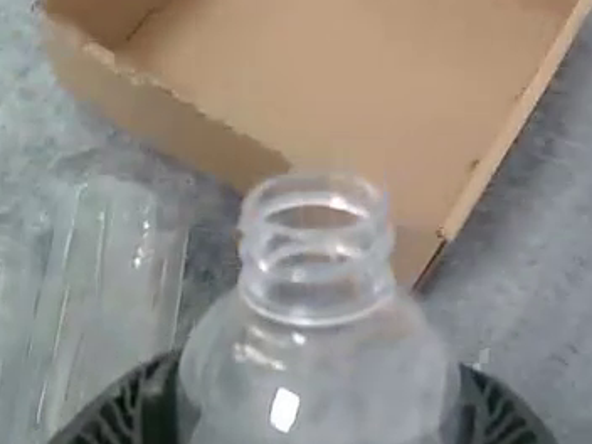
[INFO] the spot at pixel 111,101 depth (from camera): 29cm
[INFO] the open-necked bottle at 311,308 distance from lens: 11cm
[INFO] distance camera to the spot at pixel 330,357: 11cm
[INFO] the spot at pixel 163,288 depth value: 27cm
